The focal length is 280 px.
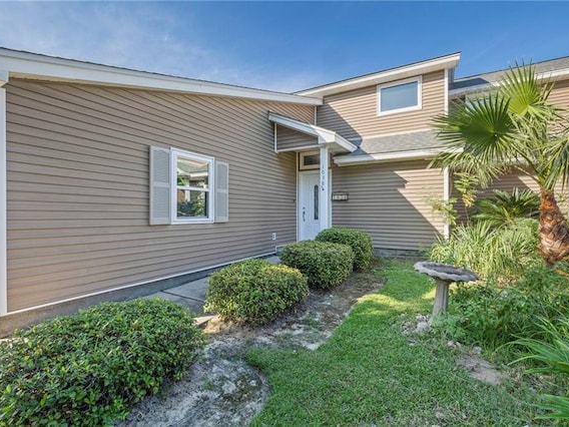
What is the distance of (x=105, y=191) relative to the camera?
14.8 feet

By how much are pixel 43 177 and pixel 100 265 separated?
1466 mm

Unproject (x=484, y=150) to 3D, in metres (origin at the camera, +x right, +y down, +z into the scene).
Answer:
(3.22, -1.01, 4.36)

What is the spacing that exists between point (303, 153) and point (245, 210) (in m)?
3.09

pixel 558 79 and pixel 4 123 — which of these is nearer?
pixel 4 123

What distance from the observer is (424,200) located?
7.90 m

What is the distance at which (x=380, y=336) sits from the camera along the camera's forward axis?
3.31 metres

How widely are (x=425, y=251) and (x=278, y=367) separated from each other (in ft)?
20.1

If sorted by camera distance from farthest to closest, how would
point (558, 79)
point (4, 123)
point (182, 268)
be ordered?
point (558, 79) → point (182, 268) → point (4, 123)

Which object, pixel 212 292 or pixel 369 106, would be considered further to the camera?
pixel 369 106

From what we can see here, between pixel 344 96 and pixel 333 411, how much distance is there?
376 inches

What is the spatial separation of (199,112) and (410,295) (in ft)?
18.3

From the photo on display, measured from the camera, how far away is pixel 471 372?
8.31 ft

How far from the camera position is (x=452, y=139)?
469 cm

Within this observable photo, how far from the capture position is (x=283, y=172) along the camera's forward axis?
8762mm

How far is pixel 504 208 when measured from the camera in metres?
6.44

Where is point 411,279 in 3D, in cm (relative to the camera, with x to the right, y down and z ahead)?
(263, 136, 567)

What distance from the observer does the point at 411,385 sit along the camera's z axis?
7.82 ft

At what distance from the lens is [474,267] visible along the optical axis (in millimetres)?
5156

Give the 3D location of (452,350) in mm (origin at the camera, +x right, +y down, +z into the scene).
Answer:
(1775, 1442, 2875)

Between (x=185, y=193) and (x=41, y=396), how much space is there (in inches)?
175

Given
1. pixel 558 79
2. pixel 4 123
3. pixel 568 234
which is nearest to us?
pixel 4 123
